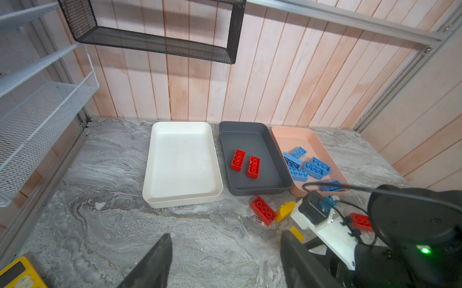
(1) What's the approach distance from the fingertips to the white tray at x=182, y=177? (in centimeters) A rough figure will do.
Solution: 31 centimetres
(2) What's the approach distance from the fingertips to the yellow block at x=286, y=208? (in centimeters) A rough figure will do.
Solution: 24 centimetres
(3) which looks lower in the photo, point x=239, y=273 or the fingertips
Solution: point x=239, y=273
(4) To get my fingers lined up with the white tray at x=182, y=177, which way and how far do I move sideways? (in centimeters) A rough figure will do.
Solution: 12 centimetres left
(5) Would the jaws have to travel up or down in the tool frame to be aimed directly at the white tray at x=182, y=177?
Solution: down
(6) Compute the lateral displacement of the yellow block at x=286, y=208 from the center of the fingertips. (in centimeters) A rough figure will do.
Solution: 16 centimetres right
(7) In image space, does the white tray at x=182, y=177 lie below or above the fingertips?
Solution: above
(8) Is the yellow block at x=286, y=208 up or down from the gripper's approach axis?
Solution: down
